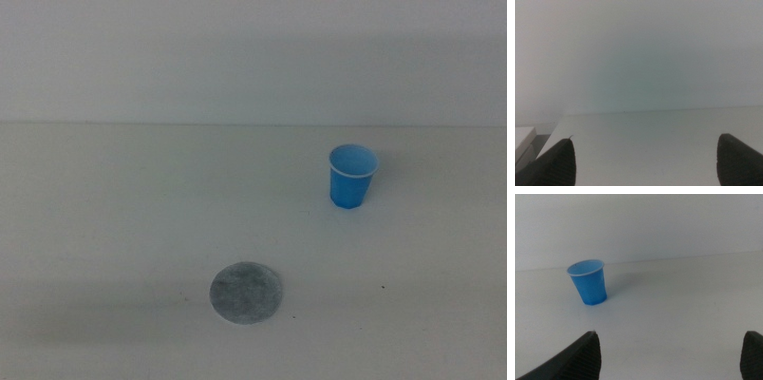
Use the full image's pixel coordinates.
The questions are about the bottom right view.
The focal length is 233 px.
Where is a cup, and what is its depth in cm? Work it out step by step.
Position in the image: (589, 283)
Edges: (584, 260), (589, 305)
Size in pixels = √((589 - 584)² + (305 - 260)²) = 45 px
Actual size ≈ 9.3 cm
Distance from the camera = focal length × actual size / size in pixels = 233 × 9.3 / 45 = 48.2 cm
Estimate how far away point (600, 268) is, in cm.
44.7
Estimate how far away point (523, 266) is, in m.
0.67
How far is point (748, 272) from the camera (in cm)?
52.2
